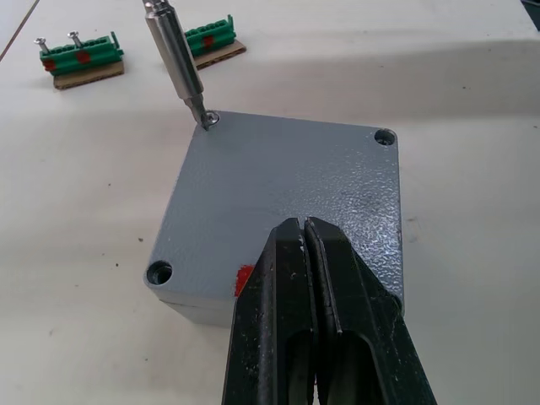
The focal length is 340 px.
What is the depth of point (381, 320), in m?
0.06
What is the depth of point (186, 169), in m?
0.12
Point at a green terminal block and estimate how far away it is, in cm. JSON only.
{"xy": [207, 38], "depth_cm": 22.5}
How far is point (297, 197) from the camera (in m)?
0.11
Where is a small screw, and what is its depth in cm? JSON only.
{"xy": [73, 34], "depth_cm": 20.6}
